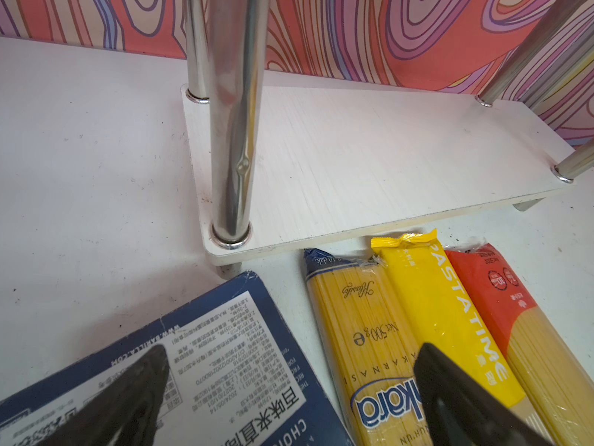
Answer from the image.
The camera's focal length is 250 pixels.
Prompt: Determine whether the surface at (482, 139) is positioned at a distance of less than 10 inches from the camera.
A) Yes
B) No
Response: B

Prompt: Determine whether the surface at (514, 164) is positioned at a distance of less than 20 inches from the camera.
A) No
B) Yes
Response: B

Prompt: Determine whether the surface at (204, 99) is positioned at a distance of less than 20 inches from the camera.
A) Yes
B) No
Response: A

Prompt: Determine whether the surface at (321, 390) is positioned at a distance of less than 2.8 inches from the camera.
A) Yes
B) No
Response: B

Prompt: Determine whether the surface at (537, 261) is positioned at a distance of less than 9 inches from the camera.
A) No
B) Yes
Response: A

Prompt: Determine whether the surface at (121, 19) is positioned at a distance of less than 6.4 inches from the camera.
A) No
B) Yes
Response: A

